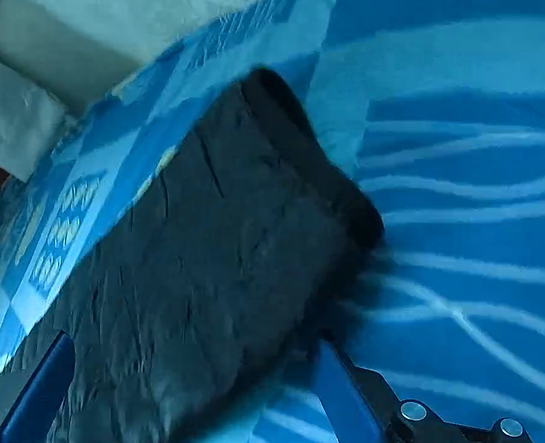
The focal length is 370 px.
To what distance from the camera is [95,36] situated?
43.3cm

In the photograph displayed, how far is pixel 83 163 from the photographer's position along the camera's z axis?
439mm

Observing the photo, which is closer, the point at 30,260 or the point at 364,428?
the point at 364,428

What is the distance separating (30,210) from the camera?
636mm

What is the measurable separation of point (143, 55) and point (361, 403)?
0.496m

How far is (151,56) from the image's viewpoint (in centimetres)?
44.8

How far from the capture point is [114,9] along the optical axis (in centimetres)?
37.5

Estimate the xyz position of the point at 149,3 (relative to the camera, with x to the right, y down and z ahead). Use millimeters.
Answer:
(-126, -251, 356)

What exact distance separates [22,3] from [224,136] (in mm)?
475

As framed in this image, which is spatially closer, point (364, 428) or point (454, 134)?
point (364, 428)

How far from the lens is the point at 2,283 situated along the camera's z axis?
0.540 metres

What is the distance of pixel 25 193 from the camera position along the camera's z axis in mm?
826

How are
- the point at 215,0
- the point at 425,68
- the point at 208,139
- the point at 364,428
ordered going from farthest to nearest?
the point at 215,0
the point at 208,139
the point at 425,68
the point at 364,428

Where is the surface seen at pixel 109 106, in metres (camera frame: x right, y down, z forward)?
(-0.226, -0.169, 0.481)

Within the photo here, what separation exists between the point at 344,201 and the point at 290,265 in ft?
0.086

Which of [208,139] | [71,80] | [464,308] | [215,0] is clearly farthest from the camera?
[71,80]

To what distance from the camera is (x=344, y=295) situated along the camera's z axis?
12.1 centimetres

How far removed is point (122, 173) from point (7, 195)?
133.6 cm

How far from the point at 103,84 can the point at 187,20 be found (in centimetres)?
24.9

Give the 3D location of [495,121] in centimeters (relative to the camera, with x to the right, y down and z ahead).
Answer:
(7.8, -3.4, 10.8)

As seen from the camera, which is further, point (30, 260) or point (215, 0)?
point (30, 260)

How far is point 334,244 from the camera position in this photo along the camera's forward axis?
110 millimetres

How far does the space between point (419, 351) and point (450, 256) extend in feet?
0.095
